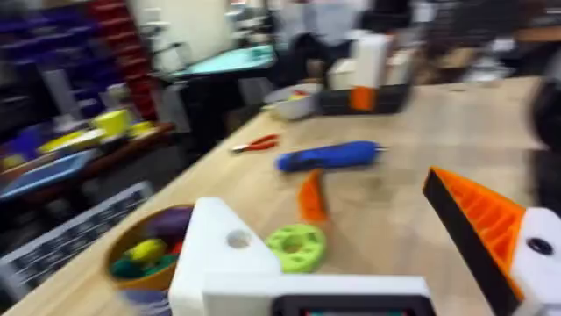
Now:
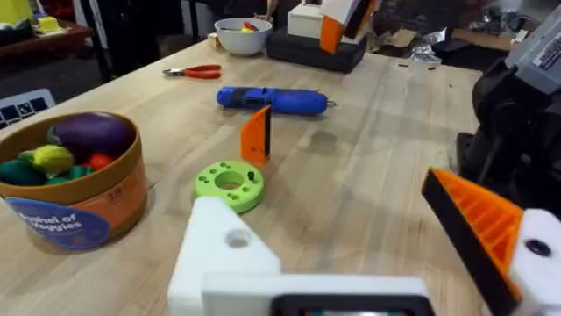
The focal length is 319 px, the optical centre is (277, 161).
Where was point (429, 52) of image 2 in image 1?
[494, 64]
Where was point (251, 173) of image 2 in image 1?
[311, 234]
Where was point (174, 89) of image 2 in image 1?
[241, 165]
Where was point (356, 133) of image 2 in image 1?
[412, 173]
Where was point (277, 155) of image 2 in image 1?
[336, 210]
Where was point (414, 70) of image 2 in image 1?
[470, 93]
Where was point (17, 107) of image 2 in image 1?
[123, 201]
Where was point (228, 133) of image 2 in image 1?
[288, 198]
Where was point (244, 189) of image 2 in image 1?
[307, 250]
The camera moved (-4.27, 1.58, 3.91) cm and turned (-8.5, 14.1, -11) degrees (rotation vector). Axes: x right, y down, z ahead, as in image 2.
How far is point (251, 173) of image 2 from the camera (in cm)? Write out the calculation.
In image 1: (311, 234)
Lens distortion: small
Without the rotation = (311, 234) rotated by (8.5, -14.1, 11) degrees = (223, 183)
Shift in x = 223 - 251 = -28 px
Pixels from centre = 223 - 277 = -54 px
Depth = (focal length * move right - pixels from centre * move ahead) / shift = (319 * (-4.27) - (-54) * 3.91) / (-28) = (-1362.13 - (-211.14)) / (-28) = -1150.99 / (-28) = 41.1 cm
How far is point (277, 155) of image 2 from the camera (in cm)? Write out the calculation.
In image 1: (336, 210)
Lens distortion: small
Without the rotation = (336, 210) rotated by (8.5, -14.1, 11) degrees = (251, 165)
Shift in x = 251 - 277 = -26 px
Pixels from centre = 251 - 277 = -26 px
Depth = (focal length * move right - pixels from centre * move ahead) / shift = (319 * (-4.27) - (-26) * 3.91) / (-26) = (-1362.13 - (-101.66)) / (-26) = -1260.47 / (-26) = 48.5 cm
